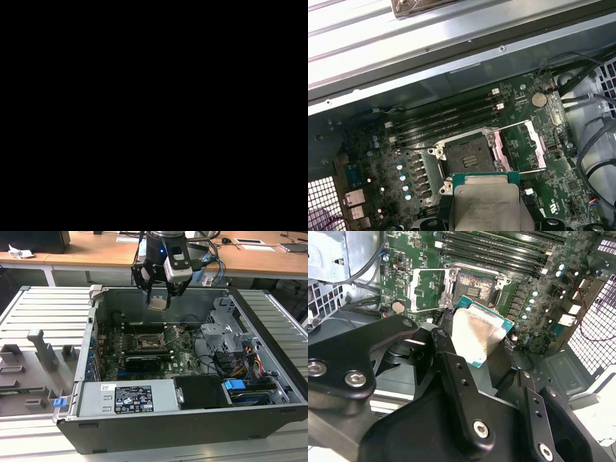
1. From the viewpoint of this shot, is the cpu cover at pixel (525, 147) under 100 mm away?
No
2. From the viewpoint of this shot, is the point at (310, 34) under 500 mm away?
Yes
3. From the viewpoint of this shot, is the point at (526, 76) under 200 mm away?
No
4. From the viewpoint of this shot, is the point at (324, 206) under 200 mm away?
No
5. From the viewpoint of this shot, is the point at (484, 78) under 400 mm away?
Yes
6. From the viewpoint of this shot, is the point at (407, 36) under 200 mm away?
No
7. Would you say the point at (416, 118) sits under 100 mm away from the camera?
No
